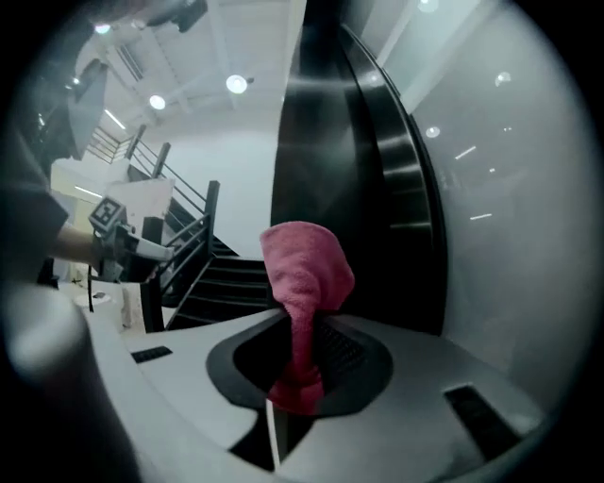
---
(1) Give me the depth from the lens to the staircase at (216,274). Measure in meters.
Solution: 1.83m
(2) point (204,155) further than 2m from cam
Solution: yes
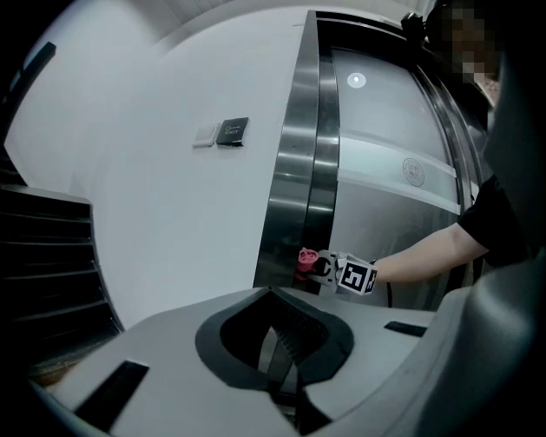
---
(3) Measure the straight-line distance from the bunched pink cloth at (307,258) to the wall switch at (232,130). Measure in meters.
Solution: 0.42m
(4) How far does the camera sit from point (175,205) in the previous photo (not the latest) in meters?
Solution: 2.15m
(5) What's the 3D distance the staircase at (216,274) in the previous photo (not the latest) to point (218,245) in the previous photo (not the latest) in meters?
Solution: 1.45m
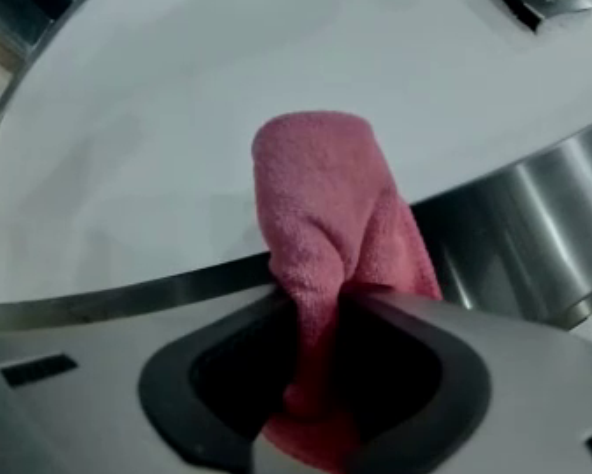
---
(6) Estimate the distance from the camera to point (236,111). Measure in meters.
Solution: 0.23m
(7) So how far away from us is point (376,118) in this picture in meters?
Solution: 0.18m
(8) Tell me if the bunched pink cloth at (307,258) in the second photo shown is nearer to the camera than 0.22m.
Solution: no
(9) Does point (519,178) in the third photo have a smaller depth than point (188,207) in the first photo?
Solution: yes
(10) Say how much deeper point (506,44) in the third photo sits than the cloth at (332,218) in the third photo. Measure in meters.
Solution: 0.04m
